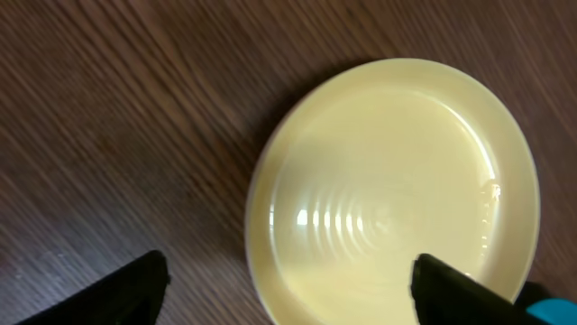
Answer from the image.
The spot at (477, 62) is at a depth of 21.4 cm.
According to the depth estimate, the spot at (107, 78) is 15.6 cm from the camera.
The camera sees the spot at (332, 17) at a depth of 18.4 cm.
